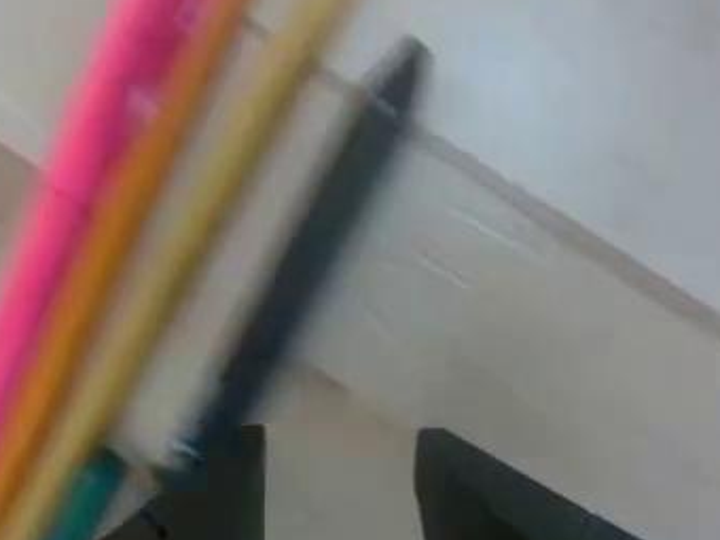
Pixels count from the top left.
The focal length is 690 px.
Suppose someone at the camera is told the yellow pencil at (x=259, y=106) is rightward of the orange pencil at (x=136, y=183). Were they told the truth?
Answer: yes
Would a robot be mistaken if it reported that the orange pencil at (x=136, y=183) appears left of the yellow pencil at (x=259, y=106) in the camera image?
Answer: no
